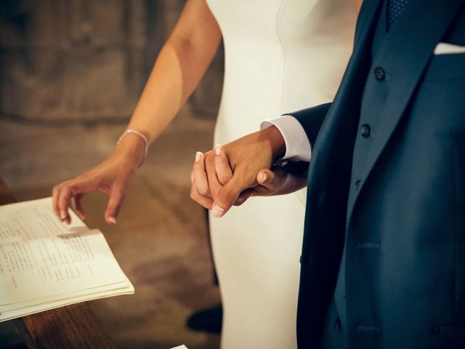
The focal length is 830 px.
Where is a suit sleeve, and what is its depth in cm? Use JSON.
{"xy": [312, 120], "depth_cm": 136.5}
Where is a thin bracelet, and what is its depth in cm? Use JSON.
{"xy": [139, 135], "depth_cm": 163.4}
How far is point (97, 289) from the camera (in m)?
1.302
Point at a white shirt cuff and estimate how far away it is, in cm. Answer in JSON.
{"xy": [291, 137], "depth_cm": 134.3}
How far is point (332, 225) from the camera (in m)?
1.300
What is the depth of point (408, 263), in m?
1.141
